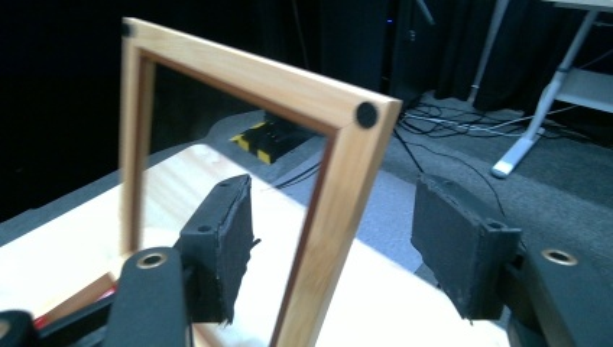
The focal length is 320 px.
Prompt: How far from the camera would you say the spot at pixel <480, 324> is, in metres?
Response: roughly 0.323 m

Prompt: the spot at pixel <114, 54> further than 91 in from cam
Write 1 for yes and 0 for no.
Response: 0

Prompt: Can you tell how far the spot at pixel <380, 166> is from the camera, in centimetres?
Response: roughly 152.3 cm

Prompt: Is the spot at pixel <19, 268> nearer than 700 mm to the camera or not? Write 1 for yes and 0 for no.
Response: 1

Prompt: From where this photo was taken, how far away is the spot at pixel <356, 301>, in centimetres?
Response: roughly 34.9 cm

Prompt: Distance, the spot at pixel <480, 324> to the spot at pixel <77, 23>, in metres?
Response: roughly 1.395 m

